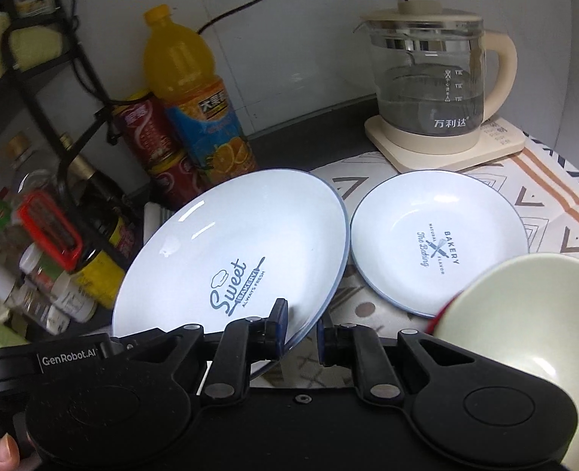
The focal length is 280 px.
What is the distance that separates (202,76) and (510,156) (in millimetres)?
424

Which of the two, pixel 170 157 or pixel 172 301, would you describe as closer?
pixel 172 301

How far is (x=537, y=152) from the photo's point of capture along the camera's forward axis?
291mm

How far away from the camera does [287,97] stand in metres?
0.402

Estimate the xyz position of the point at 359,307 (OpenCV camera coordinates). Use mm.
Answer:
(62, 64, 241)

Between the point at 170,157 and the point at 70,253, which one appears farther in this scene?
the point at 170,157

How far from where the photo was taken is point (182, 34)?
242 mm

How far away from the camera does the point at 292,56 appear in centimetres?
35.7

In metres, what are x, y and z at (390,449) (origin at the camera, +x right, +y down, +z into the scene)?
(0.018, 0.039, 0.038)

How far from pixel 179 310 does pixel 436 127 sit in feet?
1.054

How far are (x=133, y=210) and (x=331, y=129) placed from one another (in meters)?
0.316

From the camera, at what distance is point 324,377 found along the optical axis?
20.7 cm

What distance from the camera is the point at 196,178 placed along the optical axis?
38.7 centimetres

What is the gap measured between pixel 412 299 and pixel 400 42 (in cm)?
26.1

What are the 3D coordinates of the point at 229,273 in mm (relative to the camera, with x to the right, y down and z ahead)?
(-45, 28, 206)

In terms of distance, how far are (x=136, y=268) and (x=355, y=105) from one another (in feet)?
1.292

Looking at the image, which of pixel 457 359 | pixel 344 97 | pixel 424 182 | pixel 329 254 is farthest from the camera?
pixel 344 97

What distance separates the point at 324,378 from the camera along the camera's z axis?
0.678 ft

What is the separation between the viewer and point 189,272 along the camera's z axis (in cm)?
21.8

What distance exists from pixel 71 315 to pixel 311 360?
343mm

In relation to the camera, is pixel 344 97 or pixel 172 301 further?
pixel 344 97

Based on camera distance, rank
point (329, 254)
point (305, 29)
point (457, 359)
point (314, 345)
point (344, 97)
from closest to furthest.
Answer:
point (457, 359) → point (329, 254) → point (314, 345) → point (305, 29) → point (344, 97)

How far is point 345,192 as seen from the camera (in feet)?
1.116
